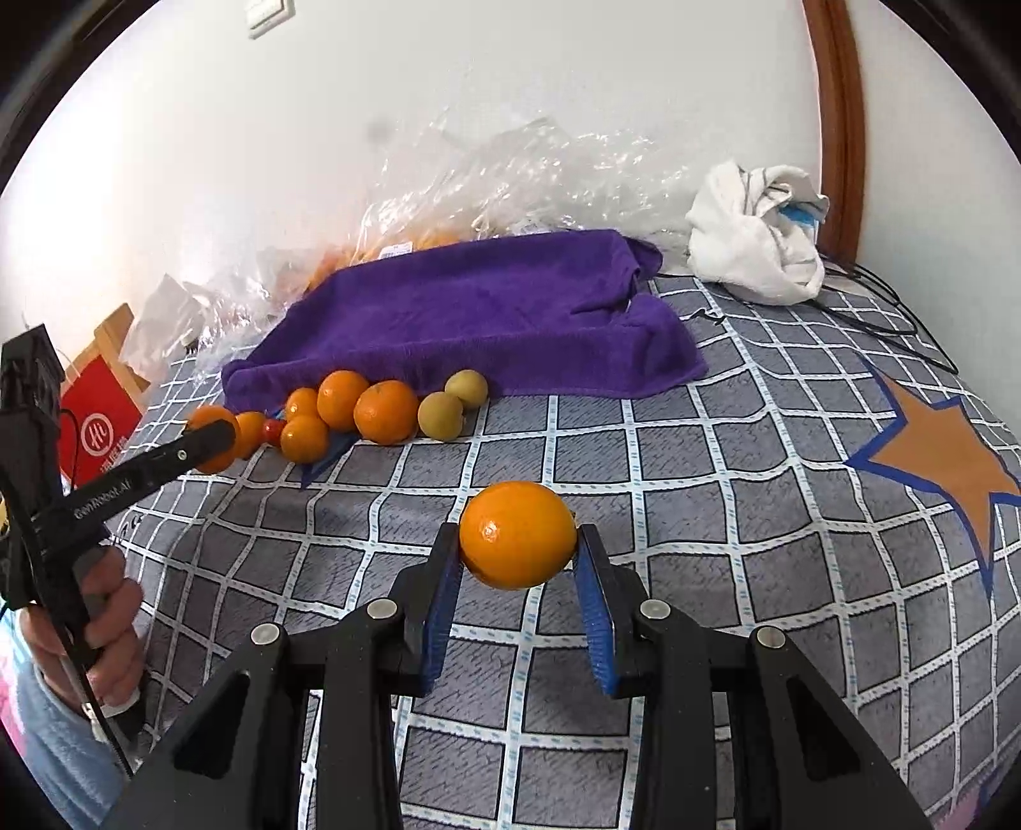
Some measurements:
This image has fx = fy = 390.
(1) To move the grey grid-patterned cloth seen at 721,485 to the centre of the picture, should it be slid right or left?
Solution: left
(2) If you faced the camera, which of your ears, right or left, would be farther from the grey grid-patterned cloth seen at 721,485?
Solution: right
